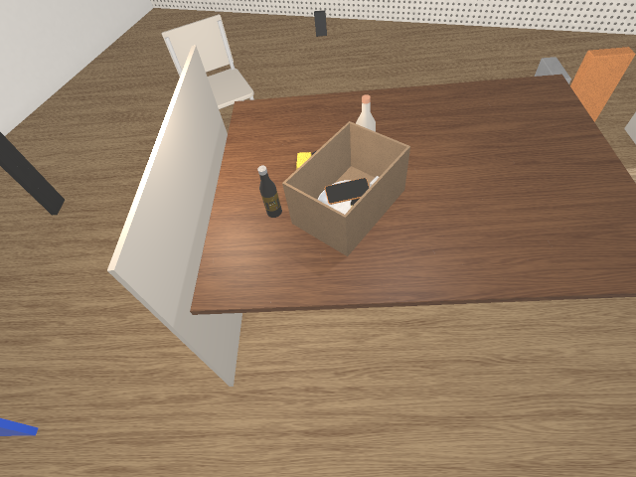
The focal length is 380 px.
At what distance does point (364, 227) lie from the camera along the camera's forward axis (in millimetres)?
1321

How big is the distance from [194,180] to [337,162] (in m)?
0.619

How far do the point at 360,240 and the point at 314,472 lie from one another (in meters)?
1.132

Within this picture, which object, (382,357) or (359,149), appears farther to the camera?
(382,357)

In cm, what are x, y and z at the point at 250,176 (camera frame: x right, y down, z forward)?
(-28.5, -26.4, 160.9)

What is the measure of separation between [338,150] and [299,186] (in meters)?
0.228

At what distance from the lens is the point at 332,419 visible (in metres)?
1.847

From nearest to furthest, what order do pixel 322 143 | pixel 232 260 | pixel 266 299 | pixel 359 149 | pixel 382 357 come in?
pixel 266 299, pixel 232 260, pixel 359 149, pixel 322 143, pixel 382 357

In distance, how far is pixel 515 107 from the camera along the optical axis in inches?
67.29

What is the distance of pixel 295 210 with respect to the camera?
1.338m

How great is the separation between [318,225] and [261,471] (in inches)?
48.53

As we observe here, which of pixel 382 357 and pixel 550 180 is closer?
pixel 550 180

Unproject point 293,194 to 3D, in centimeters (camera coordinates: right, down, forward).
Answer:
(-8.1, -14.7, 126.4)

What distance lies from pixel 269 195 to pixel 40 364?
1836 millimetres

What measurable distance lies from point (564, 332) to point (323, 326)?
127.2 centimetres

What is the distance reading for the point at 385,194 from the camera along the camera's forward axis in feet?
4.368

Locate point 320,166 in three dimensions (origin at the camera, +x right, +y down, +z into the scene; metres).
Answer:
(0.009, -0.264, 1.390)

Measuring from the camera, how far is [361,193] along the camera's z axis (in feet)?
4.453

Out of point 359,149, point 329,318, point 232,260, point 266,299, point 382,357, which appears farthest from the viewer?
point 329,318

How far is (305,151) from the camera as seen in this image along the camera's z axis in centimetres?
166.9

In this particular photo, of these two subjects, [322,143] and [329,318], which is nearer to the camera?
[322,143]

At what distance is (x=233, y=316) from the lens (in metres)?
2.042

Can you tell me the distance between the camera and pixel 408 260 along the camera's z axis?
1297 mm
